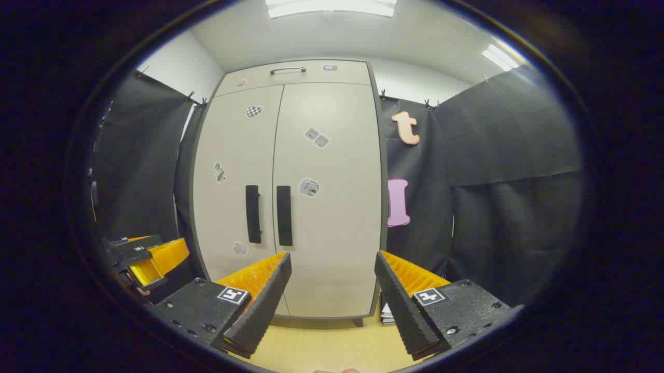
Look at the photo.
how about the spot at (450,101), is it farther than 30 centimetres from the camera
Yep.
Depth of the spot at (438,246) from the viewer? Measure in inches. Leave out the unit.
35.5
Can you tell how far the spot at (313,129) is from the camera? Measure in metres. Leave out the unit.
0.372
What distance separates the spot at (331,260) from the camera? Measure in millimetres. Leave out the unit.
367
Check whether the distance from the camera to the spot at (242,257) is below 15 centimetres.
Nope.
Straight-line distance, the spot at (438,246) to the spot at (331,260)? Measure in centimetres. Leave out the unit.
91.6
